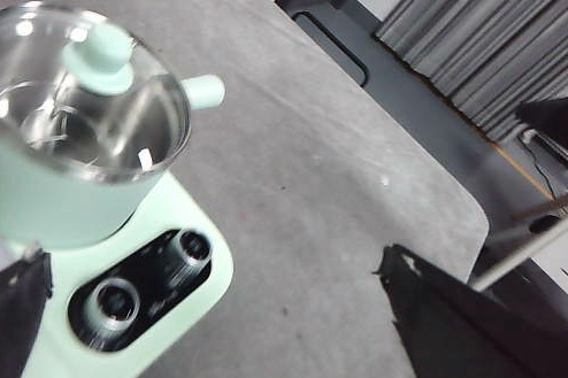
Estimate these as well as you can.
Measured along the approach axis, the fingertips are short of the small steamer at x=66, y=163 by 17.6 cm.
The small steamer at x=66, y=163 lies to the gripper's left.
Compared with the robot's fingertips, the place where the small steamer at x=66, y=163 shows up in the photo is higher.
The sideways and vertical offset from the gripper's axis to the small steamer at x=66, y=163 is 9.0 cm left and 5.0 cm down.
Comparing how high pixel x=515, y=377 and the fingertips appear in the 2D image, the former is lower.
